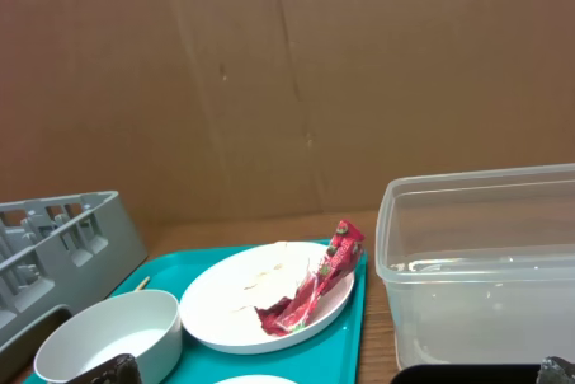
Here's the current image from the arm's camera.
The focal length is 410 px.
Suppose the image is mirrored so that its left and right trade places. Is the white bowl seen at (127, 324) then on the right or left side?
Answer: right
If the photo were rotated a quarter turn counterclockwise, would the white bowl seen at (127, 324) end up nearer the bottom or top?
Answer: bottom
